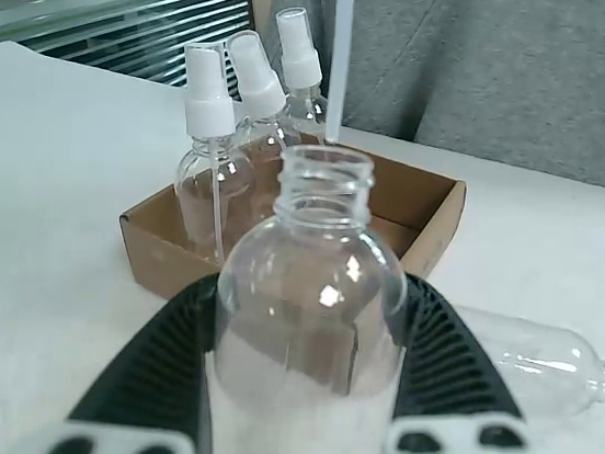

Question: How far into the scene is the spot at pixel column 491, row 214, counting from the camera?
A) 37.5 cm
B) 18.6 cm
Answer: A) 37.5 cm

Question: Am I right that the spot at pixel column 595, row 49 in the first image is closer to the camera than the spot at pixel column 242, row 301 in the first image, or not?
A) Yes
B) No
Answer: B) No

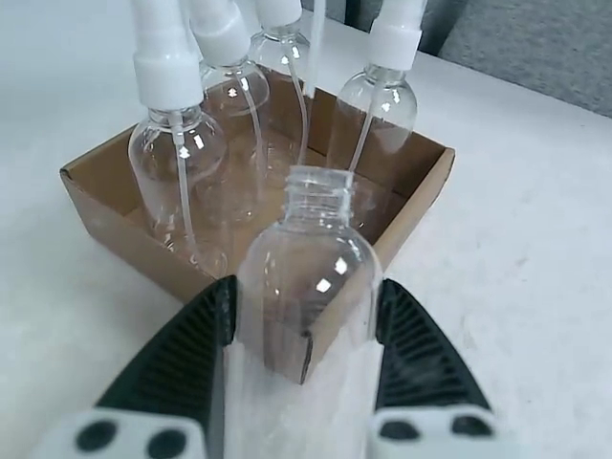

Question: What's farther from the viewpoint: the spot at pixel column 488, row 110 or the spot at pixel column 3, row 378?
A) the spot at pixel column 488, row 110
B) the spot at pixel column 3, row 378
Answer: A) the spot at pixel column 488, row 110

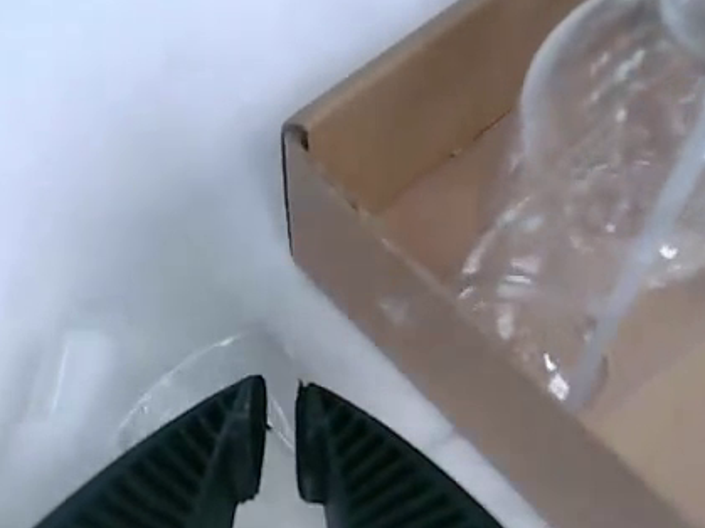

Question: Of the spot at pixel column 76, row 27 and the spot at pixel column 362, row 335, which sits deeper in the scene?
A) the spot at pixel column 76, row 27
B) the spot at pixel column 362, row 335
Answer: A) the spot at pixel column 76, row 27

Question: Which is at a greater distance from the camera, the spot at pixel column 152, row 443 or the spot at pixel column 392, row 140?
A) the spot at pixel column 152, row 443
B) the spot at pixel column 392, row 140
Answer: B) the spot at pixel column 392, row 140

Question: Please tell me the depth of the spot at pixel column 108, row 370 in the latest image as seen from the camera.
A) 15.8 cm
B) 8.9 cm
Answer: A) 15.8 cm

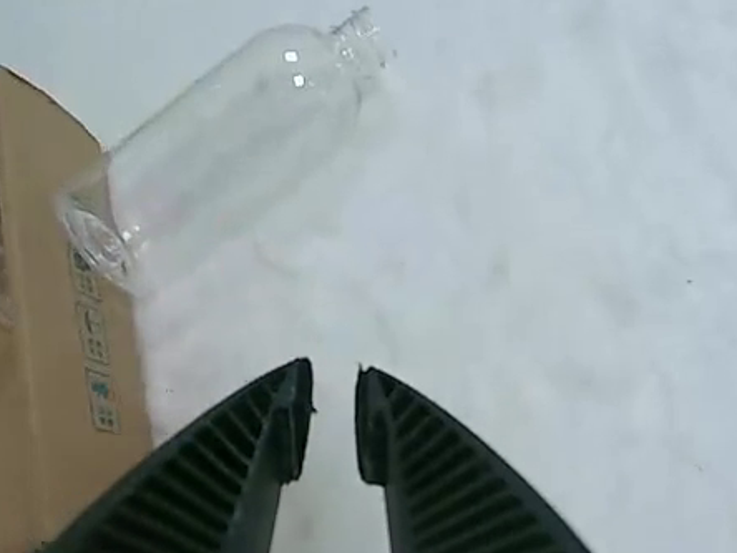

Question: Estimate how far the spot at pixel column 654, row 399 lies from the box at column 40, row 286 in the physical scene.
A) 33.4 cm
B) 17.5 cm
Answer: B) 17.5 cm

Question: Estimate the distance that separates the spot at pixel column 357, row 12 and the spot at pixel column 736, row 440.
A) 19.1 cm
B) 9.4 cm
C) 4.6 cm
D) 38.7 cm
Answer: A) 19.1 cm

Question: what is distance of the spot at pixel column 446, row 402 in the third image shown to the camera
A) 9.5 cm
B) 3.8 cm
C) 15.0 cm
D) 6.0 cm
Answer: C) 15.0 cm

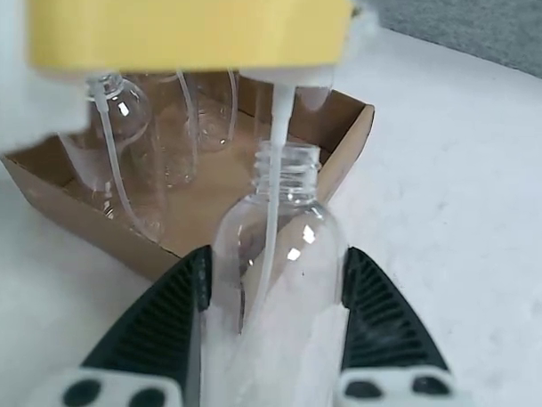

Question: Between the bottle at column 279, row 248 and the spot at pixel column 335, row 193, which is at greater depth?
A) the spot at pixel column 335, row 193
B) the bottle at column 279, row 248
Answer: A) the spot at pixel column 335, row 193

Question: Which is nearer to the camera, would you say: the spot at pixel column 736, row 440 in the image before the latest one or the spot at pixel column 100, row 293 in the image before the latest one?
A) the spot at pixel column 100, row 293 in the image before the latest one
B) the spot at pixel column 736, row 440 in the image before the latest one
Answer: B) the spot at pixel column 736, row 440 in the image before the latest one

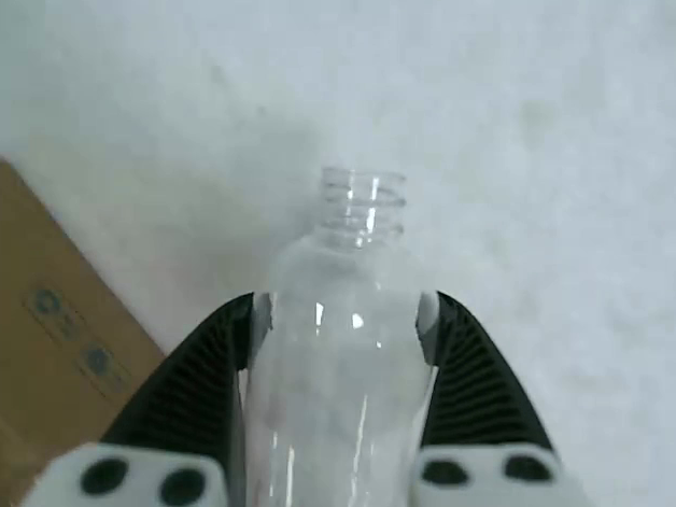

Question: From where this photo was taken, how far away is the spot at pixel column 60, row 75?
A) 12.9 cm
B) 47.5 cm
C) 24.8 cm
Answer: A) 12.9 cm

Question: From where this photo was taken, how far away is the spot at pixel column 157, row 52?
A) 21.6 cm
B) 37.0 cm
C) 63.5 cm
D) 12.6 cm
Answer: D) 12.6 cm

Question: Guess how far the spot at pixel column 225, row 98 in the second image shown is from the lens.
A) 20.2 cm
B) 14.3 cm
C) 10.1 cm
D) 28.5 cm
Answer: A) 20.2 cm

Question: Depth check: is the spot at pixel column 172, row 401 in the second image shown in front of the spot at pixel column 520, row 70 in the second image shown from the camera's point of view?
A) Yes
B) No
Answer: A) Yes

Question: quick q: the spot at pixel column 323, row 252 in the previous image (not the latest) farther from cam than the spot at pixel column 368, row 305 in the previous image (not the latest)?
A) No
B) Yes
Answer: B) Yes

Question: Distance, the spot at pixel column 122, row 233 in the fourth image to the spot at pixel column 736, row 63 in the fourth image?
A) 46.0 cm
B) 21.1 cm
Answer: B) 21.1 cm

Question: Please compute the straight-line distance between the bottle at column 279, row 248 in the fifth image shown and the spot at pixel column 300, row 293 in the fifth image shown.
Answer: 1.6 cm.

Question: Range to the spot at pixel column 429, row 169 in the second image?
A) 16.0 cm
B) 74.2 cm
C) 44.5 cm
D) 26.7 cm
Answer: D) 26.7 cm

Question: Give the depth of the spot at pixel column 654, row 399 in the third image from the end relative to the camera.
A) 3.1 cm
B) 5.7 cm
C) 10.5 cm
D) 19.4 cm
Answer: D) 19.4 cm

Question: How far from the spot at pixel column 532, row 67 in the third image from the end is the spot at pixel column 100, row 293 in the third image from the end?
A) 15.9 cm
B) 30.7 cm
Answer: A) 15.9 cm

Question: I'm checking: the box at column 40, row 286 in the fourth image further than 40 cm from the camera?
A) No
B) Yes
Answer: A) No

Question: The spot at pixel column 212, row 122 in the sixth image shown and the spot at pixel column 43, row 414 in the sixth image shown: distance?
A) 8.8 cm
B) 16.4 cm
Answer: A) 8.8 cm

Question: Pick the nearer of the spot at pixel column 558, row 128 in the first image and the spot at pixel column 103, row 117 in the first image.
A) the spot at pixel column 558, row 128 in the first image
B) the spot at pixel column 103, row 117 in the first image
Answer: A) the spot at pixel column 558, row 128 in the first image

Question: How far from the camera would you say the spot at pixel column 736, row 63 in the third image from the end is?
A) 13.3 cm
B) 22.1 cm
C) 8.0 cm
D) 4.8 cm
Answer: B) 22.1 cm

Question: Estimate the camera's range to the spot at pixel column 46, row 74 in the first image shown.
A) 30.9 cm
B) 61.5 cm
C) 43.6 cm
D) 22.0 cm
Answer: B) 61.5 cm

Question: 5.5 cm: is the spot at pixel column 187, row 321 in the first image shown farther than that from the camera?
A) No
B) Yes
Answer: B) Yes

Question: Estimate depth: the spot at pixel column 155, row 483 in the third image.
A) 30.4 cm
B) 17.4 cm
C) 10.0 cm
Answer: C) 10.0 cm

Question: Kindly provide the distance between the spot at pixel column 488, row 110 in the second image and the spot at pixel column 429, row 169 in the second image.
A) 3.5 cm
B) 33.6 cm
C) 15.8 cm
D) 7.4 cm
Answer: C) 15.8 cm

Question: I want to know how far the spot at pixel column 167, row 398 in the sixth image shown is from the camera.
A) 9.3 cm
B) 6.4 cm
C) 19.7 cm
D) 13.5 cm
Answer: A) 9.3 cm

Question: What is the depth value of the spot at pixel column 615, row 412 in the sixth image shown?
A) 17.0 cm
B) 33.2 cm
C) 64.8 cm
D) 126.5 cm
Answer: A) 17.0 cm

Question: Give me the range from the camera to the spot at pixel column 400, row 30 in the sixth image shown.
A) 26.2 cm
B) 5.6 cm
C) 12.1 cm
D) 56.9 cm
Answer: C) 12.1 cm

